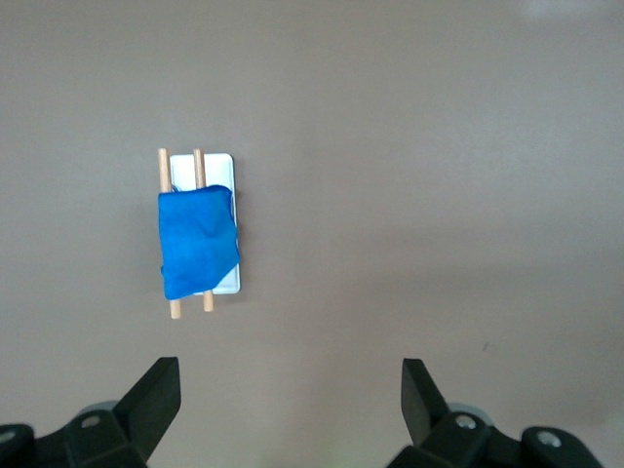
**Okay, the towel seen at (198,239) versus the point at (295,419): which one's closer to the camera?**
That's the towel seen at (198,239).

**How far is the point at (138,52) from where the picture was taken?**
I'd say 626 millimeters.

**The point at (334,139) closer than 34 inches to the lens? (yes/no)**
yes

